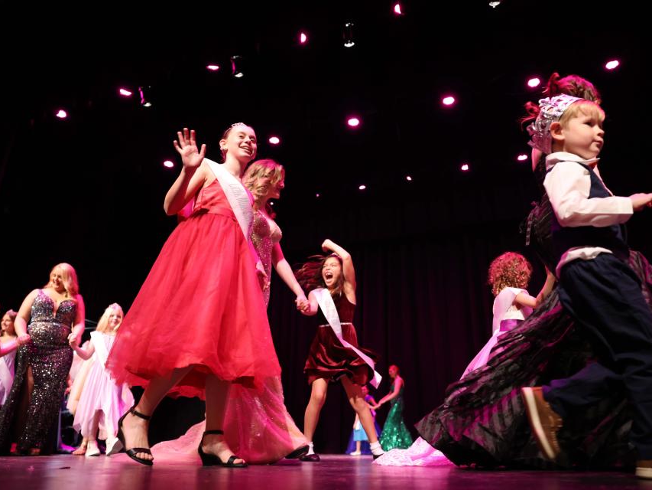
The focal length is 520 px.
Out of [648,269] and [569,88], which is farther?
[569,88]

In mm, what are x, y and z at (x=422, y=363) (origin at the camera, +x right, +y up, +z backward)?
(1763, -2164, -9416)

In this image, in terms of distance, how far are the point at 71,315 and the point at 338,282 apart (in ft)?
9.05

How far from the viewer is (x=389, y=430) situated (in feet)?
27.2

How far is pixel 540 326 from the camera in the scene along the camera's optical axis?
6.61 ft

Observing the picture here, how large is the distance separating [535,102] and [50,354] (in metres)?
6.39

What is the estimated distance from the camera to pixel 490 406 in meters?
2.05

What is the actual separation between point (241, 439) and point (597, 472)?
1550 mm

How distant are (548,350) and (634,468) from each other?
0.51 meters

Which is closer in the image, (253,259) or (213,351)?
(213,351)

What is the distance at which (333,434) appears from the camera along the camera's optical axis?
32.4 ft

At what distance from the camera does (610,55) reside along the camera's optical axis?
17.9 ft

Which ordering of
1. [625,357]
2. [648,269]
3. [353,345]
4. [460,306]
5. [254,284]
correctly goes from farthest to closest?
[460,306] > [353,345] > [254,284] > [648,269] > [625,357]

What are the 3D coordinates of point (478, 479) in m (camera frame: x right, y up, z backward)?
(0.43, -0.65, -1.43)

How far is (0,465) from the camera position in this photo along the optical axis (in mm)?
2144

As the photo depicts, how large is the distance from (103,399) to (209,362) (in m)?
3.91

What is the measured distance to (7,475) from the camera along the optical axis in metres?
1.51

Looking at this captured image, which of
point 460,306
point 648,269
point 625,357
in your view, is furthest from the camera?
point 460,306

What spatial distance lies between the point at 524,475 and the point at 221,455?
1.16m

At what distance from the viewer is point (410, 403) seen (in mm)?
9320

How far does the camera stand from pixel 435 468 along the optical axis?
215 centimetres

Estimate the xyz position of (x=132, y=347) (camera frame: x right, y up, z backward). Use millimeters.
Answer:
(-760, -402, -2055)

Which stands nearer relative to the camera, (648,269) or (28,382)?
(648,269)
